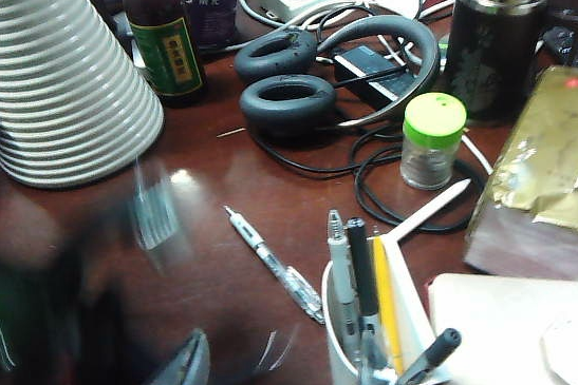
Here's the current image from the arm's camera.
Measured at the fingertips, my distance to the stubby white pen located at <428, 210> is 34.0 cm.
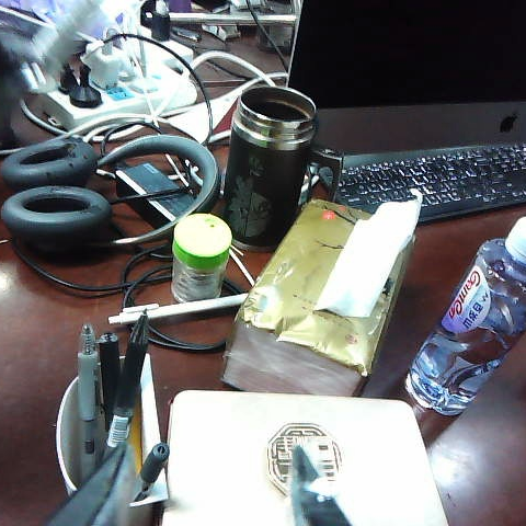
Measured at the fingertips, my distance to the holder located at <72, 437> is 22.0 cm.
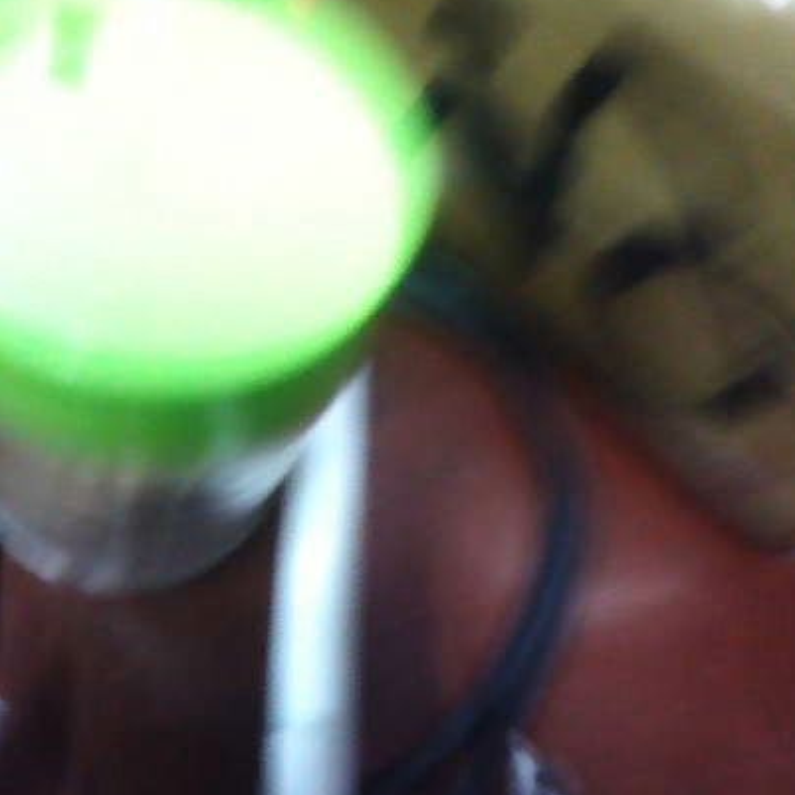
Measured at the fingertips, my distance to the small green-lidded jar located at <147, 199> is 6.0 cm.
